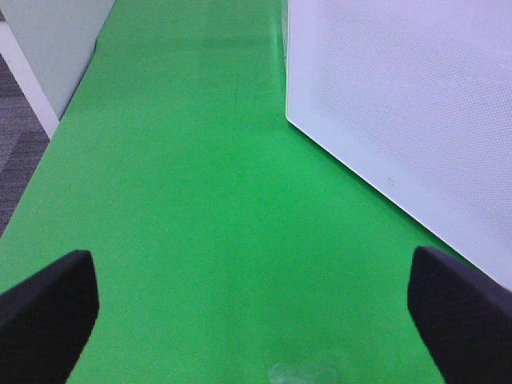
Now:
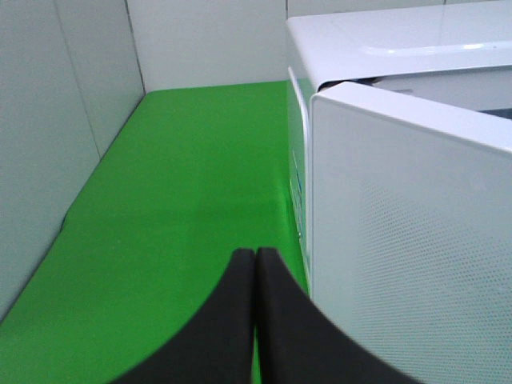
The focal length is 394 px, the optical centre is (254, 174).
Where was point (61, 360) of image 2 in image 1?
[113, 126]
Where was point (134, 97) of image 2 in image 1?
out of view
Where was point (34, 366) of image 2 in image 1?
[95, 129]
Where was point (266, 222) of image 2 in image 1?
[262, 51]
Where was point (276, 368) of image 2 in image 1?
on the gripper
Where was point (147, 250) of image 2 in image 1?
[167, 66]
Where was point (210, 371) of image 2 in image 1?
on the gripper
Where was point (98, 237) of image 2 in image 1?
[127, 55]
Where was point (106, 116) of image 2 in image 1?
out of view
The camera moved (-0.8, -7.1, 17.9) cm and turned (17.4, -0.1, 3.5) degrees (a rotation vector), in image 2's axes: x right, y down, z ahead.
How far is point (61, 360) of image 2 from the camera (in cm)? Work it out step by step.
In image 1: (113, 126)
Lens distortion: small
Without the rotation = (113, 126) rotated by (-17.4, 0.1, -3.5) degrees = (113, 256)
Shift in y = 256 - 360 = -104 px
Pixels from centre = 256 - 174 = 82 px
Depth = (focal length * move down - pixels from centre * move ahead) / shift = (394 * (-7.1) - 82 * 17.9) / (-104) = (-2797.4 - 1467.8) / (-104) = -4265.2 / (-104) = 41.0 cm
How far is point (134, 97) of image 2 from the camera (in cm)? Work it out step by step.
In image 1: out of view, so can't triangulate
Depth: about 105.7 cm
